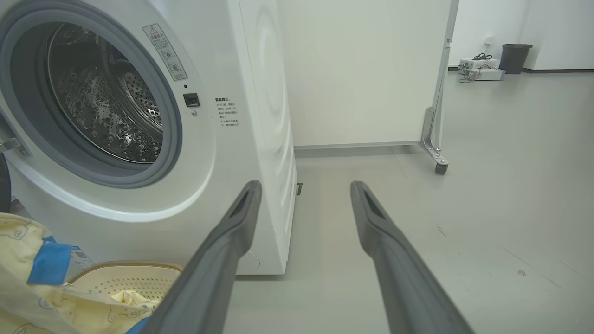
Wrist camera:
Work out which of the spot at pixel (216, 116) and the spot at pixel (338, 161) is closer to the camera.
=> Looks like the spot at pixel (216, 116).
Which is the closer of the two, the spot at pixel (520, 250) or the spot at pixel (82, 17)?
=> The closer one is the spot at pixel (82, 17).
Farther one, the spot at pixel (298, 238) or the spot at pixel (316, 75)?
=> The spot at pixel (316, 75) lies farther out.
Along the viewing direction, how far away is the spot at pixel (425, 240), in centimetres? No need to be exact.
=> About 65 cm.
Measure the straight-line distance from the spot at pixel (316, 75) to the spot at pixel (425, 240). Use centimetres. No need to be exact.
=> 70 cm or so.
